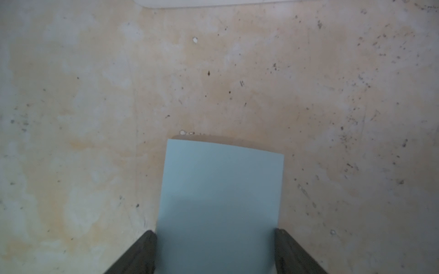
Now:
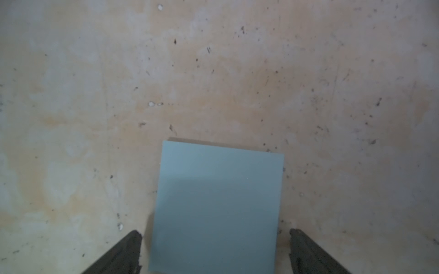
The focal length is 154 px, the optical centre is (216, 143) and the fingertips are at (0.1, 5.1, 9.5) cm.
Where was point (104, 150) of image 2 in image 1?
[131, 177]
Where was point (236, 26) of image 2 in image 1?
[268, 62]
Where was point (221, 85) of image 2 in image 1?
[253, 118]
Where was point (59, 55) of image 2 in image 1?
[91, 79]
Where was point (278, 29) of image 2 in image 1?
[309, 68]
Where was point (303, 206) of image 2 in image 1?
[334, 245]
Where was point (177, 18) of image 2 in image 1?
[211, 52]
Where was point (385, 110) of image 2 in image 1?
[412, 152]
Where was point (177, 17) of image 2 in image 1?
[211, 50]
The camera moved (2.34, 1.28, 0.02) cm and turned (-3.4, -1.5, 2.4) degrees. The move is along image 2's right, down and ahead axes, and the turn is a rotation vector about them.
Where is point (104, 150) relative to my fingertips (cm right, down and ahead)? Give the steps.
In image 1: (131, 177)
Lens distortion: small
Corrected for the turn = (131, 177) rotated by (3.4, 1.5, -2.4) degrees = (138, 170)
Shift in x = 138 - 104 = 34 px
Pixels from centre = 138 - 216 = -78 px
Depth = (focal length * move right - pixels from centre * move ahead) / shift = (154 * 2.34 - (-78) * 0.02) / 34 = (360.36 - (-1.56)) / 34 = 361.92 / 34 = 10.6 cm
Right of the camera = (x - centre x) * depth / focal length = (104 - 216) * 10.6 / 154 = -7.7 cm
Down from the camera = (y - centre y) * depth / focal length = (150 - 143) * 10.6 / 154 = 0.5 cm
From the fingertips = (right, down, depth) - fingertips = (-7.7, 0.5, 10.6) - (0.1, 5.1, 9.5) = (-7.8, -4.6, 1.1) cm
If I closed now, would that point be between the fingertips? no
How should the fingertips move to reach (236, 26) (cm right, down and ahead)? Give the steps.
In image 1: (268, 62)
Lens distortion: small
Corrected for the turn = (268, 62) rotated by (3.4, 1.5, -2.4) degrees = (271, 47)
Shift in x = 271 - 236 = 35 px
Pixels from centre = 271 - 216 = 55 px
Depth = (focal length * move right - pixels from centre * move ahead) / shift = (154 * 2.34 - 55 * 0.02) / 35 = (360.36 - 1.1) / 35 = 359.26 / 35 = 10.3 cm
Right of the camera ~ 1.3 cm
Down from the camera ~ -7.4 cm
From the fingertips = (right, down, depth) - fingertips = (1.3, -7.4, 10.3) - (0.1, 5.1, 9.5) = (1.2, -12.5, 0.8) cm
If I closed now, would that point be between the fingertips? no
